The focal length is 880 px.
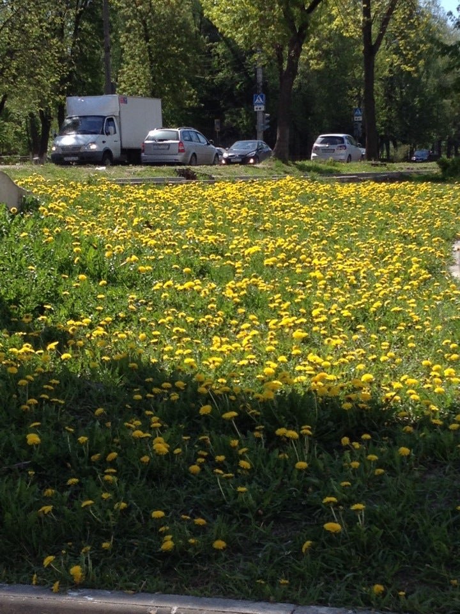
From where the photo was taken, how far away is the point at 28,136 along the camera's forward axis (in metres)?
65.7

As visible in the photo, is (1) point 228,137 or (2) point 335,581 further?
(1) point 228,137

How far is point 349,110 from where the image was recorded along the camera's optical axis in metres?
64.6

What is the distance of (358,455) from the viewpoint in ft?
15.0

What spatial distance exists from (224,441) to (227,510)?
23.8 inches

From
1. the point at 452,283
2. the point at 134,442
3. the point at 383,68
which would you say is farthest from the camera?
the point at 383,68

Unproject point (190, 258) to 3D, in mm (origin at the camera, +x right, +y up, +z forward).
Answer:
(-415, 510, 9320)

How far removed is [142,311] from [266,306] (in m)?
1.10

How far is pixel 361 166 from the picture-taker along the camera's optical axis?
99.5 ft

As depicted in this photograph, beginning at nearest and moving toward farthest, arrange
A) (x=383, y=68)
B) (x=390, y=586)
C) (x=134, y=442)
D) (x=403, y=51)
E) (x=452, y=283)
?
1. (x=390, y=586)
2. (x=134, y=442)
3. (x=452, y=283)
4. (x=403, y=51)
5. (x=383, y=68)

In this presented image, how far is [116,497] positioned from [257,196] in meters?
11.5

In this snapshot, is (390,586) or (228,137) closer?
(390,586)

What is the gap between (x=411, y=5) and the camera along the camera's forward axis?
109ft

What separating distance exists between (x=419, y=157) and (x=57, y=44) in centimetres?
3688

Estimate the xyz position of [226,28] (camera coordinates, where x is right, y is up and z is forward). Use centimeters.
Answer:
(-12, 984, 3117)

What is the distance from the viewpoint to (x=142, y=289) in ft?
27.0

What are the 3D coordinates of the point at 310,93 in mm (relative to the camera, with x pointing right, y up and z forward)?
(5734, 15163, 62562)

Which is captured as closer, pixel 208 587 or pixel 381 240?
pixel 208 587

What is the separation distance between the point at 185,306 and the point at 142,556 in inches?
160

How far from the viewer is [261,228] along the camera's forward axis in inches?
465

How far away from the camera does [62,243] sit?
30.5 feet

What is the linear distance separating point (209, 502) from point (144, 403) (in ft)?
4.38

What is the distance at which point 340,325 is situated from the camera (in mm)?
7238
